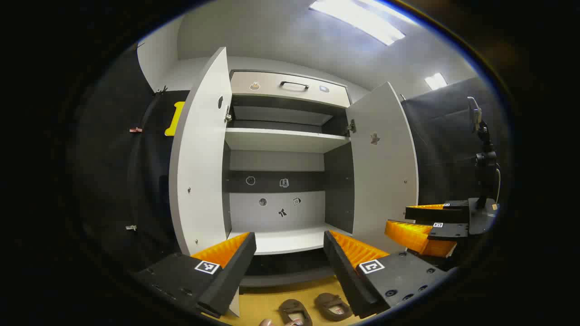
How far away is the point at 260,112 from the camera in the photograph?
0.631 metres

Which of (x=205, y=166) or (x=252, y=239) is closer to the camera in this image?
(x=252, y=239)

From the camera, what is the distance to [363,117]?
0.444m

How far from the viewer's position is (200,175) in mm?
229

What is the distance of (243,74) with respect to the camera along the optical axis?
46.3cm

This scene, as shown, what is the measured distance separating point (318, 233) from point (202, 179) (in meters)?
0.529

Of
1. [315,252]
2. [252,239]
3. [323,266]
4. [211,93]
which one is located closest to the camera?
[252,239]

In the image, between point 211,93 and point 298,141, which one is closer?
point 211,93

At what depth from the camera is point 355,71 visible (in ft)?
5.373

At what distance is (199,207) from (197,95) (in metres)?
0.218

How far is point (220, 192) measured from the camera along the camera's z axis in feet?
1.253

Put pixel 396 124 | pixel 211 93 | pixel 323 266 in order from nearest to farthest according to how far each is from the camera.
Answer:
1. pixel 211 93
2. pixel 396 124
3. pixel 323 266

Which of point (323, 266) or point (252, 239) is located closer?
point (252, 239)

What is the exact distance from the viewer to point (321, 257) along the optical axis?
0.584 metres

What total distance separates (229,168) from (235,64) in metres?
2.133

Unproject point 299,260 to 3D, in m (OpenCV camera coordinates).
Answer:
(0.049, 0.520, 0.565)

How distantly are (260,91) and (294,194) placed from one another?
0.554 meters

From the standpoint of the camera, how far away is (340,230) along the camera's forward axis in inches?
21.86

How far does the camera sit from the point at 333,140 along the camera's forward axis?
554 millimetres

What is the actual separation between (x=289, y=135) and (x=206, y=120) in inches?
12.36

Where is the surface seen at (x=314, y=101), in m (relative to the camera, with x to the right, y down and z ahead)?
(0.099, -0.295, 0.521)

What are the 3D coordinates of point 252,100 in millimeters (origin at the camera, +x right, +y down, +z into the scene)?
(-147, -297, 508)

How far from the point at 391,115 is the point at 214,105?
0.462 metres
